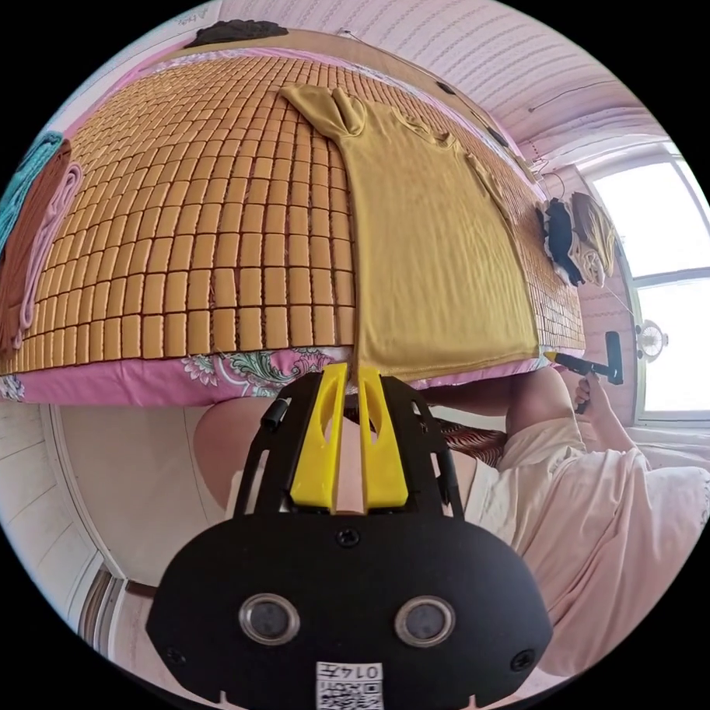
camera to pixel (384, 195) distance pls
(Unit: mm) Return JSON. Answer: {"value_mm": 258}
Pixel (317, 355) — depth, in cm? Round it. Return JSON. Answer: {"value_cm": 21}
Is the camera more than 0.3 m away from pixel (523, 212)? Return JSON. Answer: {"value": true}
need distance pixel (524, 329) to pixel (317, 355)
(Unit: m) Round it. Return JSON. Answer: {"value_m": 0.45}
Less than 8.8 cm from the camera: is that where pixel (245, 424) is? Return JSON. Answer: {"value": false}
